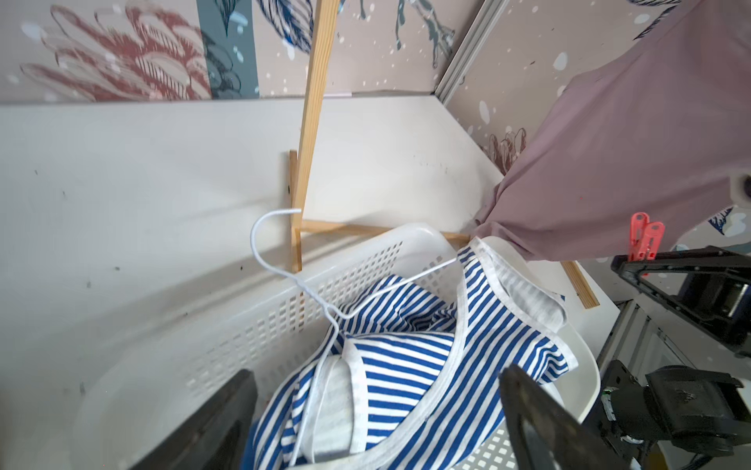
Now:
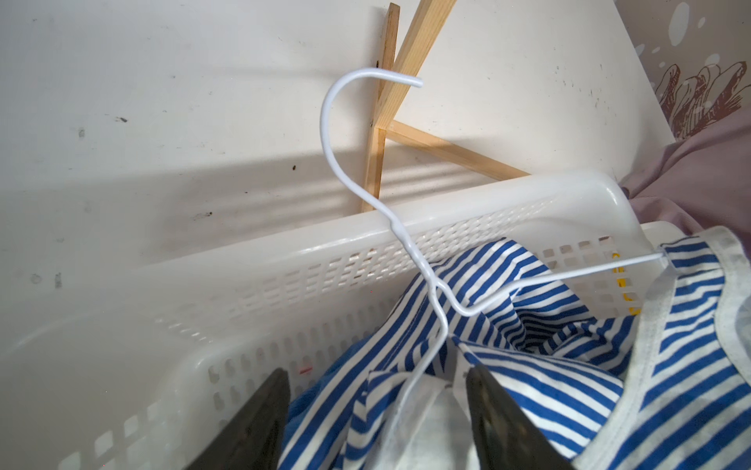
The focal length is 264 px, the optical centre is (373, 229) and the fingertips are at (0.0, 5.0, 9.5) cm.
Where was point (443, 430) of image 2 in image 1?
[342, 378]
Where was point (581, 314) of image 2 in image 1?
[441, 306]
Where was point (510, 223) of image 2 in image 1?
[384, 264]
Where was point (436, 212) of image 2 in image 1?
[326, 268]
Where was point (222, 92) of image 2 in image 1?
[185, 232]
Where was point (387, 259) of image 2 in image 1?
[307, 306]
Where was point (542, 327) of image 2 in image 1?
[424, 323]
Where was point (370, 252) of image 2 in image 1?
[291, 302]
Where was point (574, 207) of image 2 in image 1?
[417, 244]
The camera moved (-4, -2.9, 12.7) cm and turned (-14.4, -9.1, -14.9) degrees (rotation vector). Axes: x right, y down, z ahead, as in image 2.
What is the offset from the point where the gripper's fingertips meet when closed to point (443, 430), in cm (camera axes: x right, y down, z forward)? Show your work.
Same point in image 1: (342, 378)
Lens distortion: small
Corrected for the turn = (342, 378) rotated by (14.4, 9.1, 14.9) degrees = (360, 293)
Disparity in y = 293 - 430 = -137 px
Pixels from centre = 293 - 229 = 64 px
Depth = (focal length · move down - pixels from centre · move ahead) / disparity = (264 · (-2.9) - 64 · 12.7) / (-137) = (-765.6 - 812.8) / (-137) = -1578.4 / (-137) = 11.5 cm
Right of the camera ≈ 3.0 cm
Down from the camera ≈ 8.2 cm
Offset = (right, down, depth) - fingertips = (3.0, 8.2, 11.5) - (0.0, 5.0, 9.5) = (3.0, 3.2, 2.0) cm
If I closed now, would that point be between the fingertips? no
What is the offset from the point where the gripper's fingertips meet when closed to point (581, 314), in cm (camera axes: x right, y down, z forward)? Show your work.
Same point in image 1: (441, 306)
Lens distortion: small
Corrected for the turn = (441, 306) rotated by (14.4, 9.1, 14.9) degrees = (469, 260)
Disparity in x = 469 - 581 = -112 px
Pixels from centre = 469 - 373 = 96 px
Depth = (focal length · move right - pixels from centre · move ahead) / disparity = (264 · (-4) - 96 · 12.7) / (-112) = (-1056 - 1219.2) / (-112) = -2275.2 / (-112) = 20.3 cm
Right of the camera ≈ 16.0 cm
Down from the camera ≈ 6.1 cm
Offset = (right, down, depth) - fingertips = (16.0, 6.1, 20.3) - (0.0, 5.0, 9.5) = (16.0, 1.1, 10.8) cm
If I closed now, would that point be between the fingertips? no
